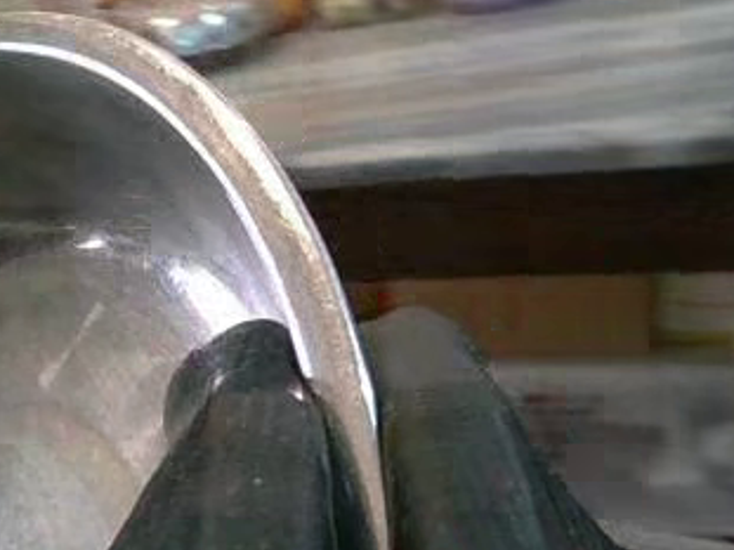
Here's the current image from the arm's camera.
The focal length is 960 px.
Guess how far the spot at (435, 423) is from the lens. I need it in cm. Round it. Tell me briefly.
The depth of the spot at (435, 423) is 7 cm.
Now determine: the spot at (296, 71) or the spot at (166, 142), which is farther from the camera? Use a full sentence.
Of the spot at (296, 71) and the spot at (166, 142), the one sitting further away is the spot at (296, 71).
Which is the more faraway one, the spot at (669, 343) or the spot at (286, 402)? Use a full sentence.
Checking the spot at (669, 343) against the spot at (286, 402), the farther from the camera turns out to be the spot at (669, 343).
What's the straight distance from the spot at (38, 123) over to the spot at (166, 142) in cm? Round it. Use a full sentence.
The real-world distance between the spot at (38, 123) and the spot at (166, 142) is approximately 3 cm.
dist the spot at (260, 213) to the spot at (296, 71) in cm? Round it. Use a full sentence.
The estimated distance from the spot at (296, 71) to the spot at (260, 213) is 75 cm.
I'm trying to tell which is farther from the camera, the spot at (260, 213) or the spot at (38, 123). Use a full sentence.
Of the spot at (260, 213) and the spot at (38, 123), the camera is farther from the spot at (38, 123).
